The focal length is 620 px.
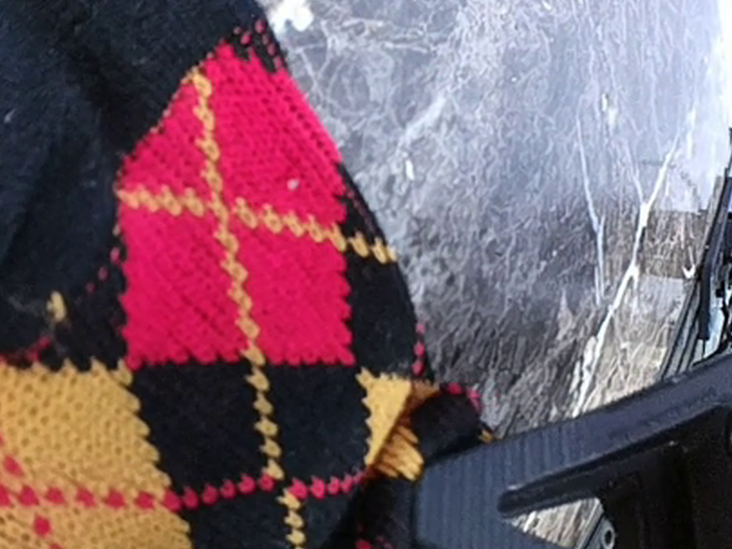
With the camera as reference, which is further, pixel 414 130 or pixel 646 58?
pixel 646 58

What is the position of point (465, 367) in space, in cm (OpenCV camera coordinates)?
(2.2, 2.1, 13.7)

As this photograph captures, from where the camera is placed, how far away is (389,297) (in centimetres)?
8.7

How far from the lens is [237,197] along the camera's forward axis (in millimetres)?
66

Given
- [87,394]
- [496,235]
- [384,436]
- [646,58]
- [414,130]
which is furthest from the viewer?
[646,58]

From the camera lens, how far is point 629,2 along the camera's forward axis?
231 mm

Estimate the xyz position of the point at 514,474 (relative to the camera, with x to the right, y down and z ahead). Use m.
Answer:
(0.026, 0.034, 0.103)

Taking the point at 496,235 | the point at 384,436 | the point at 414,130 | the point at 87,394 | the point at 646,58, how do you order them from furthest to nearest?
the point at 646,58
the point at 496,235
the point at 414,130
the point at 384,436
the point at 87,394

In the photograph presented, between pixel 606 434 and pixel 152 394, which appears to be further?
pixel 606 434

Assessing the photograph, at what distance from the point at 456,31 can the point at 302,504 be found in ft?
0.314

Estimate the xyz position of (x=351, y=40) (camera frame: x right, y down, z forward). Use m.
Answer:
(-0.002, -0.038, 0.097)

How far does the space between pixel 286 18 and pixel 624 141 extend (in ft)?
0.593

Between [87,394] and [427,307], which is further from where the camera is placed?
[427,307]

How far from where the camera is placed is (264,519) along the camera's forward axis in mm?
76

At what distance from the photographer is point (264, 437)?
2.94 inches

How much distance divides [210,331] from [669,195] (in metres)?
0.307

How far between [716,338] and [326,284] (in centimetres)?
50.1

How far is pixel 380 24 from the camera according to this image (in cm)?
10.2

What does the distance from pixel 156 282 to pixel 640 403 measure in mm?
95

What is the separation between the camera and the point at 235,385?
0.070 meters

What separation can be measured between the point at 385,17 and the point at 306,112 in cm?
4.4

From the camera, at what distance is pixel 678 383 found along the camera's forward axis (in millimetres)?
114

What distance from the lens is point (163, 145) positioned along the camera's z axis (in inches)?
2.30
